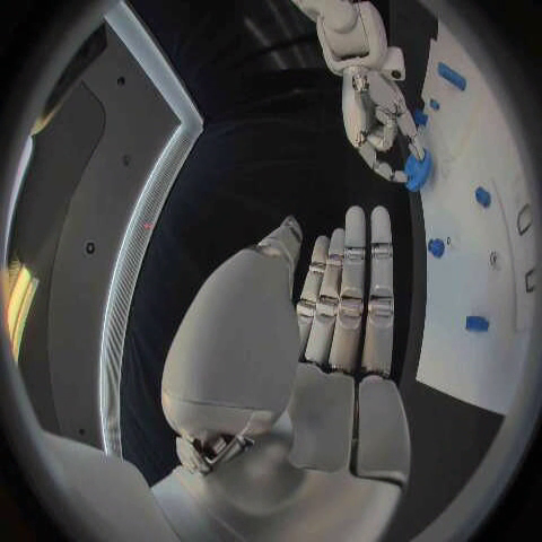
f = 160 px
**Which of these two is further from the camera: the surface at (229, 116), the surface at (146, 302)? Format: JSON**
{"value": "surface at (229, 116)"}

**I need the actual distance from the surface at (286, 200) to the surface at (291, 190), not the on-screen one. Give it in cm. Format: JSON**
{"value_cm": 5.5}

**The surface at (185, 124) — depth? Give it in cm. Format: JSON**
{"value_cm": 108.9}

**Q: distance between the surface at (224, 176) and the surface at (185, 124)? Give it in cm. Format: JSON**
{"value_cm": 89.0}

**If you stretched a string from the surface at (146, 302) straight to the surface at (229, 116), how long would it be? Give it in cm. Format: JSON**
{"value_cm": 141.2}

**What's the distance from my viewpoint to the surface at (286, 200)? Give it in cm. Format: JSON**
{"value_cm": 69.1}

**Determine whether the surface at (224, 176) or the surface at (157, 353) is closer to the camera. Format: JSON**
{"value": "surface at (157, 353)"}

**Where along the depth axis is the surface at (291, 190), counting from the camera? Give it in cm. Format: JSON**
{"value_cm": 69.8}

